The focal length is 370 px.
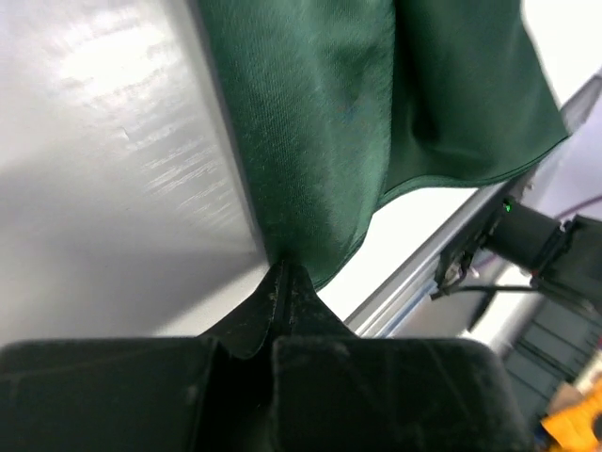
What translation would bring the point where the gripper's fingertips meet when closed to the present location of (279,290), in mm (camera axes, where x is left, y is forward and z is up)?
(1, -38, -2)

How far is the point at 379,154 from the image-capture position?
0.16 m

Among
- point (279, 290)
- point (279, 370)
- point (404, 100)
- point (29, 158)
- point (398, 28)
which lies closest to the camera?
point (279, 370)

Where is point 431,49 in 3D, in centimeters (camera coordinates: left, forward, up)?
(-4.7, 13.4, 6.7)

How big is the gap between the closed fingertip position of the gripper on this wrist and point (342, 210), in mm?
33

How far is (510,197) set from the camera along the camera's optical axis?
0.41 meters

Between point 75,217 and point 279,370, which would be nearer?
point 279,370

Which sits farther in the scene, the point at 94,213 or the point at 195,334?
the point at 195,334

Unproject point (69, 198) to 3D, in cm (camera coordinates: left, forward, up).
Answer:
(5.5, 8.6, 0.8)

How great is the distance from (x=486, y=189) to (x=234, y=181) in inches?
12.61

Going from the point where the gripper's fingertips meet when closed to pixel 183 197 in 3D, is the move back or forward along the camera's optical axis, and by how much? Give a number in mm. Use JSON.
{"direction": "back", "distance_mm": 40}

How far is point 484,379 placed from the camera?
31 mm

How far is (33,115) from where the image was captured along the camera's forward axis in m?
0.07

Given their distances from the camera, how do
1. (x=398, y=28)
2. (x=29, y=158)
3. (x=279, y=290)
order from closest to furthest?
(x=29, y=158) → (x=279, y=290) → (x=398, y=28)

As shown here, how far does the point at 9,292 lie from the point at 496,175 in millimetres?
191

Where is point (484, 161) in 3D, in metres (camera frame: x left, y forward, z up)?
(-0.084, 0.170, 0.032)

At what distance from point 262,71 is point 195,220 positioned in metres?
0.05

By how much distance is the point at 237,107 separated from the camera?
0.349 feet

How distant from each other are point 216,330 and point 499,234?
15.27 inches

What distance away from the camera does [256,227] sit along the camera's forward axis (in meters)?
0.14

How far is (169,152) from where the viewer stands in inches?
3.89

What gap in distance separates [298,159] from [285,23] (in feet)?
0.14

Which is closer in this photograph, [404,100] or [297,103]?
[297,103]

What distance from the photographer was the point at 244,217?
0.435 feet

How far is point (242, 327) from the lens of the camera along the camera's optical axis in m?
0.08

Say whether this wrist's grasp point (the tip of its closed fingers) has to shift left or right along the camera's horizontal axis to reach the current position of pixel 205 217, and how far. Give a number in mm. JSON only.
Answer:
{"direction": "left", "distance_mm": 26}

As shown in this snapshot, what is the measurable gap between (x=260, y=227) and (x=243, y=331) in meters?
0.07
